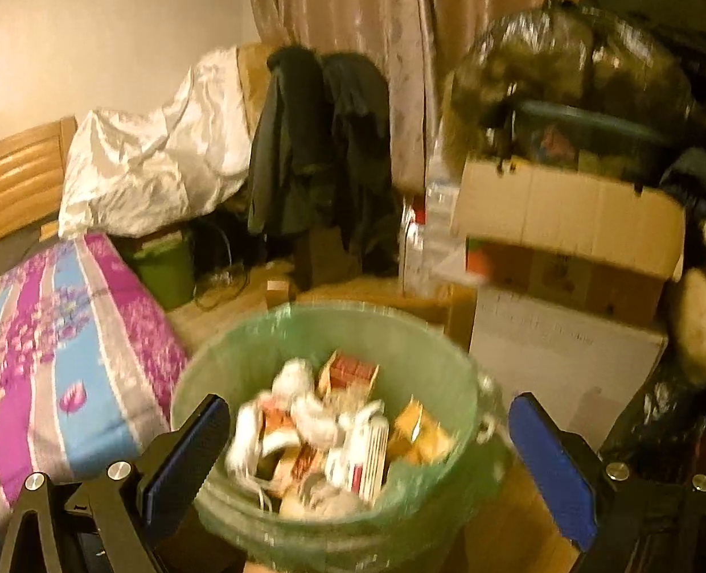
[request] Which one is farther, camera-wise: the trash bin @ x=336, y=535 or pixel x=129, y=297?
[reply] That would be pixel x=129, y=297.
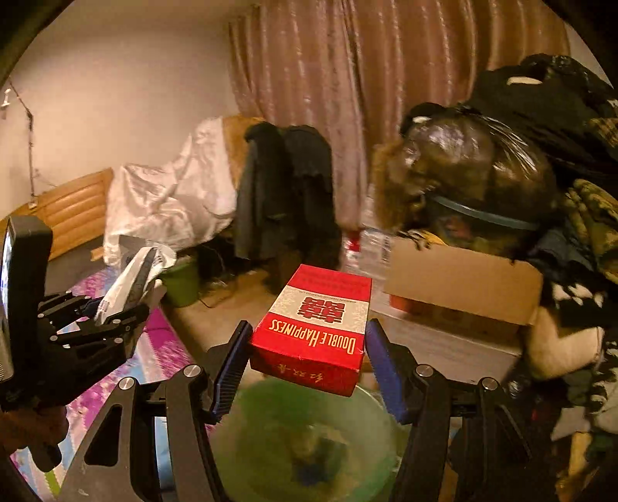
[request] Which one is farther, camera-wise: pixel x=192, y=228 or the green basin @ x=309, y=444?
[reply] That would be pixel x=192, y=228.
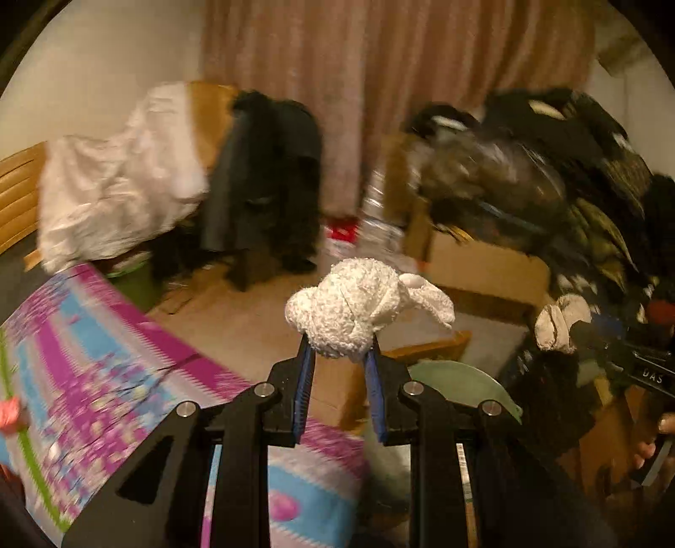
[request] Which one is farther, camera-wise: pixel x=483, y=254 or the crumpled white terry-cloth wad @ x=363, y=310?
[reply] That would be pixel x=483, y=254.
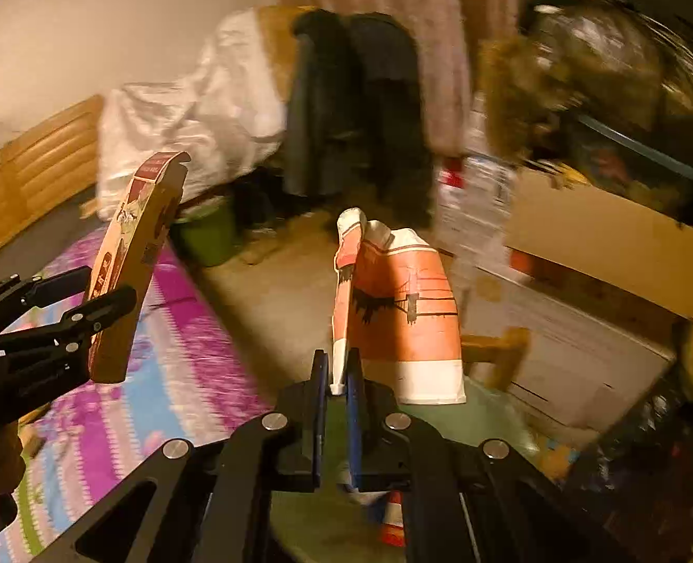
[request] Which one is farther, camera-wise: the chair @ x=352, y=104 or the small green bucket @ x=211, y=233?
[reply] That would be the small green bucket.
